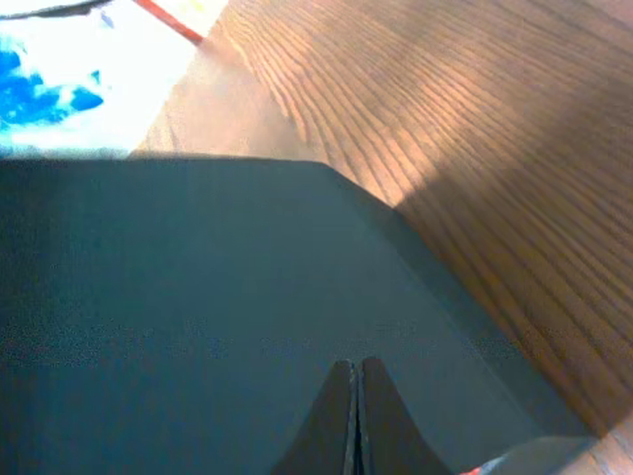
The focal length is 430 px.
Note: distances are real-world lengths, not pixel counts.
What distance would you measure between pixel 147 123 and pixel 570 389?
937 millimetres

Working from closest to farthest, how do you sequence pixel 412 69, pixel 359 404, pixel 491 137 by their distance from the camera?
pixel 359 404, pixel 491 137, pixel 412 69

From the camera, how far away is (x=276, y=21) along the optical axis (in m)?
0.614

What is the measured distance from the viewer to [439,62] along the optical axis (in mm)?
349

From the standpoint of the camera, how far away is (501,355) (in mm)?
207

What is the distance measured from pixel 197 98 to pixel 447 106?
0.537 m

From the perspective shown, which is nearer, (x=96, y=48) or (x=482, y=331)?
(x=482, y=331)

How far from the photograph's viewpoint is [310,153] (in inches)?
17.51

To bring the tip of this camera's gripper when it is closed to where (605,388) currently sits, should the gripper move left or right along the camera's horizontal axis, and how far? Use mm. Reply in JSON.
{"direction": "right", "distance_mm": 133}

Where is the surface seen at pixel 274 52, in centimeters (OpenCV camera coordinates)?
(-5.5, -25.2, 58.5)

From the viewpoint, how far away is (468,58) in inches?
12.84

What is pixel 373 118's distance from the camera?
0.387 m

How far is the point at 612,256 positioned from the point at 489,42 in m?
0.192

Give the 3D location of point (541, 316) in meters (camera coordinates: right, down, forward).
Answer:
(0.125, 0.044, 0.229)

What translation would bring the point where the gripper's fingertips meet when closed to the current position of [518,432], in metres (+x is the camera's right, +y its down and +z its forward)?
(0.072, 0.042, 0.066)

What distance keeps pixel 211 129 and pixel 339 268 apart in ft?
1.703

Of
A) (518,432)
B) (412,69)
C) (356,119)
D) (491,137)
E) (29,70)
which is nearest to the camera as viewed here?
(518,432)

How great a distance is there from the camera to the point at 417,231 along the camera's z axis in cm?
31.0

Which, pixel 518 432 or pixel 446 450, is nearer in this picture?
pixel 446 450

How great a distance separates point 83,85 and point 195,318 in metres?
0.862

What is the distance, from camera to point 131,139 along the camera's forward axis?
0.944m

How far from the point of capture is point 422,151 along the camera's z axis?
33.2 cm

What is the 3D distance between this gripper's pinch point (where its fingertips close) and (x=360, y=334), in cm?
7.8

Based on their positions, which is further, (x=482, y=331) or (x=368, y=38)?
(x=368, y=38)

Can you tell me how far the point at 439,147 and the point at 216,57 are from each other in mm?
552

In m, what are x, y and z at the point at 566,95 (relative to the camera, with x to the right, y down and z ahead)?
(0.158, -0.090, 0.257)

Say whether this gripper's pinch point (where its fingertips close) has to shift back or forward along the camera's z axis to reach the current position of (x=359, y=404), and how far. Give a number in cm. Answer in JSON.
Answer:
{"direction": "back", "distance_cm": 2.0}
